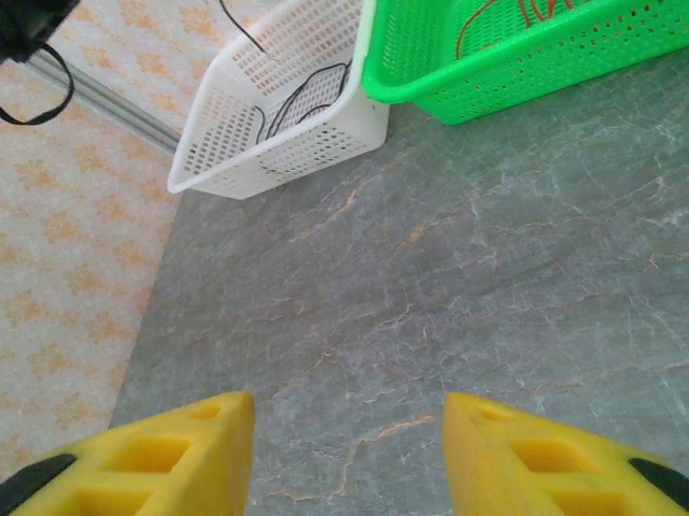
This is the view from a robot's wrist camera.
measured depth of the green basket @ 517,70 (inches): 13.0
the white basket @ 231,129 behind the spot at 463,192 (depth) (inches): 11.0
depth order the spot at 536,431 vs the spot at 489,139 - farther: spot at 489,139
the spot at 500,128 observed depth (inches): 15.5
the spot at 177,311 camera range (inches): 25.8
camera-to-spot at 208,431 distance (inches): 2.8
